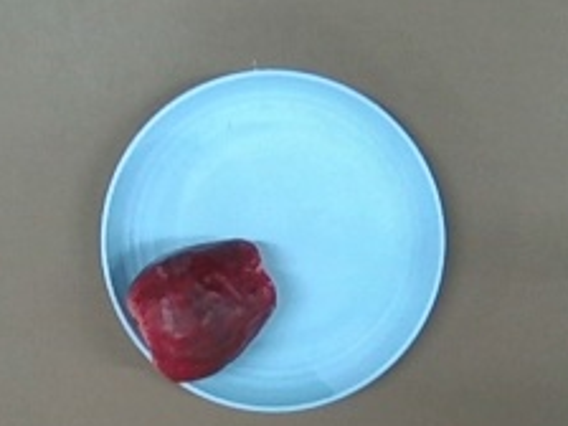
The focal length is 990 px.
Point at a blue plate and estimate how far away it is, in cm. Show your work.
Location: (315, 183)
Endpoints: (137, 133), (411, 346)
Apparent size = √((411 − 137)² + (346 − 133)²) = 347 px
Physical size ≈ 20.4 cm
Depth = focal length × physical size / apparent size = 990 × 20.4 / 347 = 58.2 cm
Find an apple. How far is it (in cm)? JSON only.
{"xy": [204, 310], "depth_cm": 52.4}
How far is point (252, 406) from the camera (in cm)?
59.5
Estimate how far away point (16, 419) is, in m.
0.621
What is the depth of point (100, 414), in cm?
62.0
